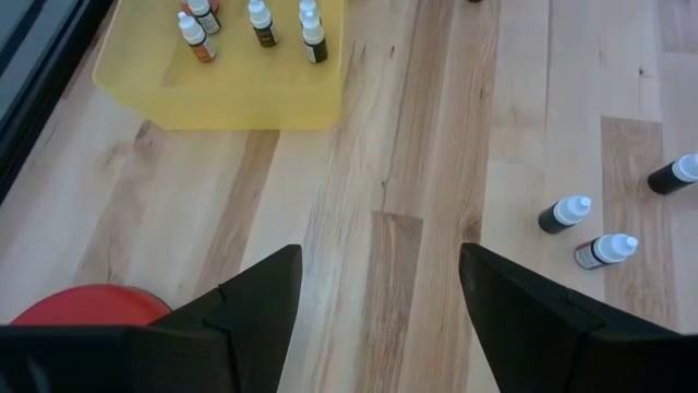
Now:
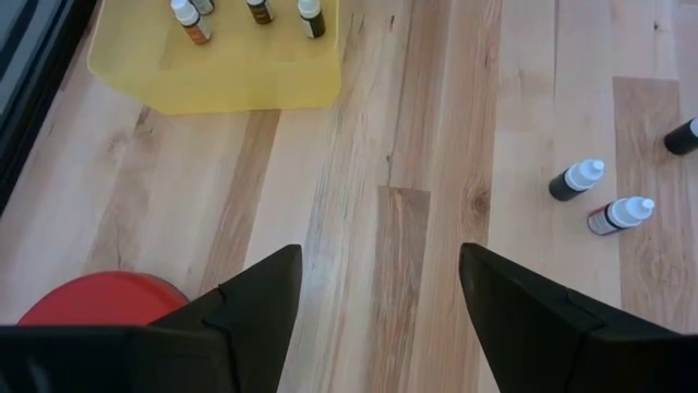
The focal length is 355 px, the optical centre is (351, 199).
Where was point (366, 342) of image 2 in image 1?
[354, 366]
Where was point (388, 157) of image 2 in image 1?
[383, 183]
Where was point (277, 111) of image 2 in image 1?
[276, 132]
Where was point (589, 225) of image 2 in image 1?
[576, 259]
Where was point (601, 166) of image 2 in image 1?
[588, 202]
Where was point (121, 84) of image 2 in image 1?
[125, 98]
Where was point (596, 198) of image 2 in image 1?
[582, 233]
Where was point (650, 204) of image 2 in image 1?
[633, 242]
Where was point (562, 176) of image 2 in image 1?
[550, 210]
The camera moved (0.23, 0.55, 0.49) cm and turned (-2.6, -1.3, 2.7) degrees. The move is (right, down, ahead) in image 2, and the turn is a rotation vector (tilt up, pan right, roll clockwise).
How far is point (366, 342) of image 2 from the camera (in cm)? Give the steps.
Match in image 1: (354, 366)
Lens distortion: small
Without the rotation = (354, 366) rotated by (2.6, 1.3, -2.7) degrees = (369, 346)
Disparity in y = 346 - 342 = 4 px, too small to triangulate
Depth by eye ≈ 24.0 cm
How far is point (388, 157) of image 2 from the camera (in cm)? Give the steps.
Match in image 1: (383, 183)
Lens distortion: small
Without the rotation = (383, 183) rotated by (2.6, 1.3, -2.7) degrees = (390, 165)
Disparity in y = 165 - 157 = 8 px, too small to triangulate
Depth by eye ≈ 27.7 cm
